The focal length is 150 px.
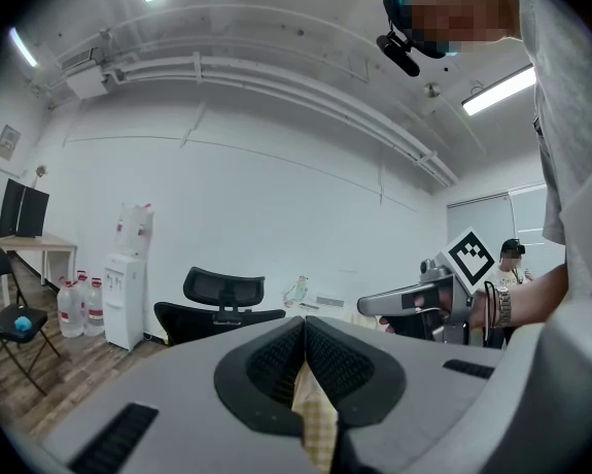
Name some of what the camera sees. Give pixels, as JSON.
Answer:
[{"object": "cloth", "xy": [316, 421]}]

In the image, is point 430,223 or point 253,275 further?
point 430,223

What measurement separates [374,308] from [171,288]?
1724 millimetres

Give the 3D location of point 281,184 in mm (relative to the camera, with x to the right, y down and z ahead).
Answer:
(-154, -550, 1597)

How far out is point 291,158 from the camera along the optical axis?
1.658m

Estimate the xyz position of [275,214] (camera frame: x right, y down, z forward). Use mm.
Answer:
(-208, -224, 1553)

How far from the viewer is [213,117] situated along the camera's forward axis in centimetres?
147.3

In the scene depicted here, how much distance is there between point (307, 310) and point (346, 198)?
134.0cm

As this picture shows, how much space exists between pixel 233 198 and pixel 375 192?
1762mm

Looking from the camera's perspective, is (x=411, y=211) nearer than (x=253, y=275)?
No

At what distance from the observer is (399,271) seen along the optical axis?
75.49 inches

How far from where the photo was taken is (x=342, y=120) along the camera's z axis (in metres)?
1.488

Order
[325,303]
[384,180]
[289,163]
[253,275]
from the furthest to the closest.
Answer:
[384,180] → [289,163] → [253,275] → [325,303]

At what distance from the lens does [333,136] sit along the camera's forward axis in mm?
1838

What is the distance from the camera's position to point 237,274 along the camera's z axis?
1411 millimetres

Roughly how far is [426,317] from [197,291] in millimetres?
702

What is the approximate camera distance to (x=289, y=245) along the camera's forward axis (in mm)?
1563

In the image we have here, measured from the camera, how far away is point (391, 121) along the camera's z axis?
1338 millimetres
